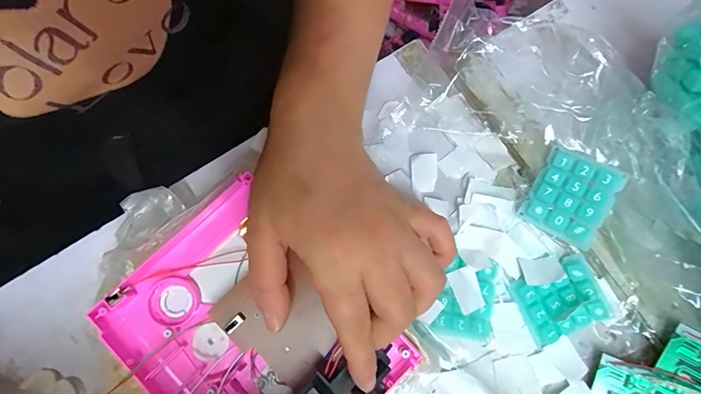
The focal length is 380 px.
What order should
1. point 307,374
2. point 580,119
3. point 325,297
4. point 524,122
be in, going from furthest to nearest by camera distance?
1. point 524,122
2. point 580,119
3. point 307,374
4. point 325,297

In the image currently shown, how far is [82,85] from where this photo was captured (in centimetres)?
20.1

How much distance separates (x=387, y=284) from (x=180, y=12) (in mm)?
188

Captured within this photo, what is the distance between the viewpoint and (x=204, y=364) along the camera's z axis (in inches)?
9.51

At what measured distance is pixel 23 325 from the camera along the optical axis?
27.5 centimetres

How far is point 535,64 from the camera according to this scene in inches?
11.60

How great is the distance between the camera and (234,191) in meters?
0.26

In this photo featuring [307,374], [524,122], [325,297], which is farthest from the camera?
[524,122]

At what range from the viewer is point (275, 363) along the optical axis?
23.6 centimetres

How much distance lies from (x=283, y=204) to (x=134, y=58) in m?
0.12

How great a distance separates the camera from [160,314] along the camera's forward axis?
0.24 meters

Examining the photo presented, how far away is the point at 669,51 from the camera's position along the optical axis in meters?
0.24

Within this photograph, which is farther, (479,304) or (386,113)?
(386,113)

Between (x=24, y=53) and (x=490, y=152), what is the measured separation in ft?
0.94

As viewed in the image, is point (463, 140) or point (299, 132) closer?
point (299, 132)

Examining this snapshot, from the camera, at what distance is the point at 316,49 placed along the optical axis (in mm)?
220

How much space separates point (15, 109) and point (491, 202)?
287mm

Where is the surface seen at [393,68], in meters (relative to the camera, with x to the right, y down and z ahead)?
(0.036, -0.107, 0.318)

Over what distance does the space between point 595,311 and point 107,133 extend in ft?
1.29

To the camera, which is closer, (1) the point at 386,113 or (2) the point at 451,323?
(2) the point at 451,323

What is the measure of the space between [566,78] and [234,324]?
29.1 centimetres

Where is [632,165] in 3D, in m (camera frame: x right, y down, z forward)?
(0.190, -0.021, 0.257)

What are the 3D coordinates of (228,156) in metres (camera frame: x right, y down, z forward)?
(-0.097, -0.032, 0.303)
